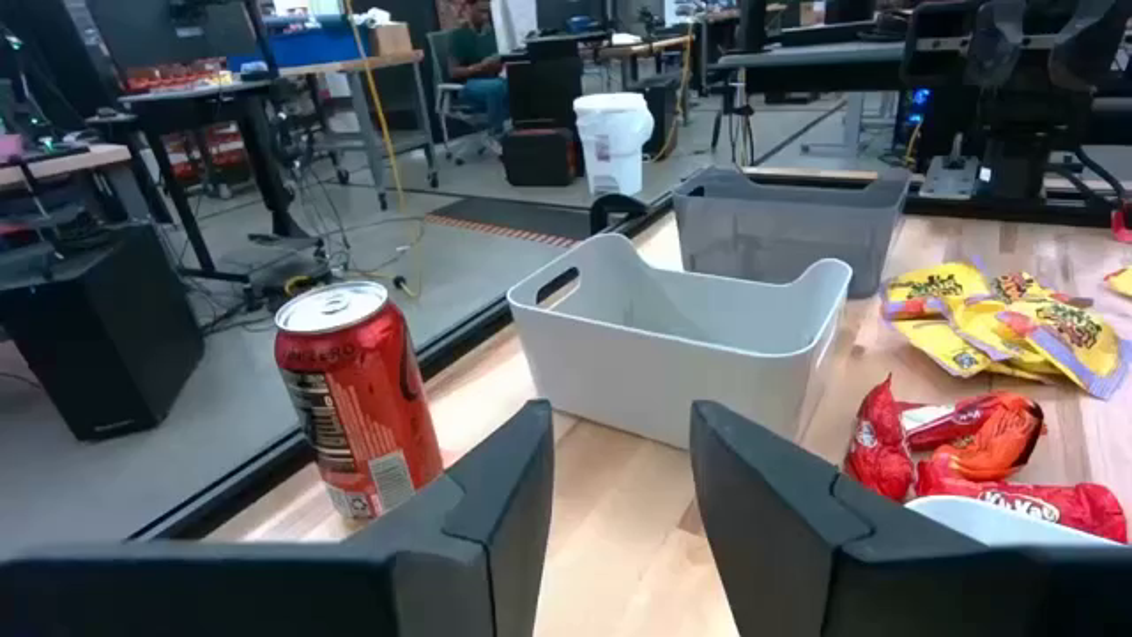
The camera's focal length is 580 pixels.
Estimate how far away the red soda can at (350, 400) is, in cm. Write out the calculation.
True span ≈ 6.1 cm
Edges: (301, 420), (420, 374)
Span in pixels = √((420 - 301)² + (420 - 374)²) = 128 px
Depth = focal length · true span / span in pixels = 580 · 6.1 / 128 = 27.6 cm
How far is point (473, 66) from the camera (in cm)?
486.7
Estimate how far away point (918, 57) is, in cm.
48.9
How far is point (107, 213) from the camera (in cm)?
231.9
